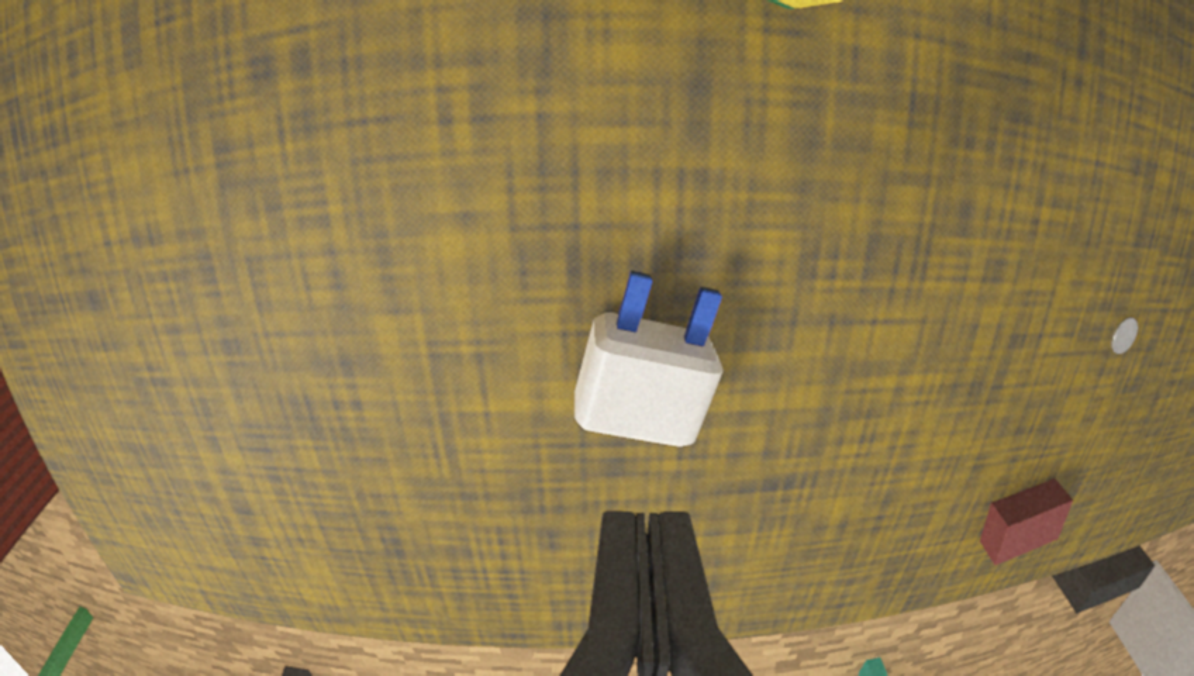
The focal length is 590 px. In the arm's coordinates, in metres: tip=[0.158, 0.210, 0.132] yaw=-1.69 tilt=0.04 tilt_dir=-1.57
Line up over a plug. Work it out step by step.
Plug: pixel (649, 371)
Spot straight below the gripper: (622, 352)
Offset right in the picture ~ 0.008 m
Offset up in the picture ~ -0.006 m
Picture right, in the arm's axes = (cos(yaw), sin(yaw)) = (cos(-1.69), sin(-1.69)) = (-0.119, -0.993)
Picture up, in the arm's axes = (-sin(yaw), cos(yaw)) = (0.993, -0.119)
Move = offset right * picture right + offset up * picture up = 0.008 * (-0.119, -0.993) + (-0.006) * (0.993, -0.119) = (-0.007, -0.007) m
Goal = tip + move = (0.158, 0.210) + (-0.007, -0.007) = (0.151, 0.203) m
Length of the move = sqrt((-0.007)**2 + (-0.007)**2) = 0.010 m
Lined up before the move (within 0.02 m)? 0.010 < 0.02, so yes
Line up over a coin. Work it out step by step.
Coin: pixel (1124, 335)
Spot straight below the gripper: (622, 352)
Offset right in the picture ~ 0.243 m
Offset up in the picture ~ -0.004 m
Picture right, in the arm's axes = (cos(yaw), sin(yaw)) = (cos(-1.69), sin(-1.69)) = (-0.119, -0.993)
Picture up, in the arm's axes = (-sin(yaw), cos(yaw)) = (0.993, -0.119)
Move = offset right * picture right + offset up * picture up = 0.243 * (-0.119, -0.993) + (-0.004) * (0.993, -0.119) = (-0.033, -0.241) m
Goal = tip + move = (0.158, 0.210) + (-0.033, -0.241) = (0.125, -0.031) m
Length of the move = sqrt((-0.033)**2 + (-0.241)**2) = 0.243 m
Lined up before the move (within 0.02 m)? 0.243 >= 0.02, so no
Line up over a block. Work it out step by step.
Block: pixel (1025, 520)
Spot straight below the gripper: (622, 352)
Offset right in the picture ~ 0.206 m
Offset up in the picture ~ -0.097 m
Picture right, in the arm's axes = (cos(yaw), sin(yaw)) = (cos(-1.69), sin(-1.69)) = (-0.119, -0.993)
Picture up, in the arm's axes = (-sin(yaw), cos(yaw)) = (0.993, -0.119)
Move = offset right * picture right + offset up * picture up = 0.206 * (-0.119, -0.993) + (-0.097) * (0.993, -0.119) = (-0.121, -0.193) m
Goal = tip + move = (0.158, 0.210) + (-0.121, -0.193) = (0.037, 0.017) m
Length of the move = sqrt((-0.121)**2 + (-0.193)**2) = 0.228 m
Lined up before the move (within 0.02 m)? 0.228 >= 0.02, so no
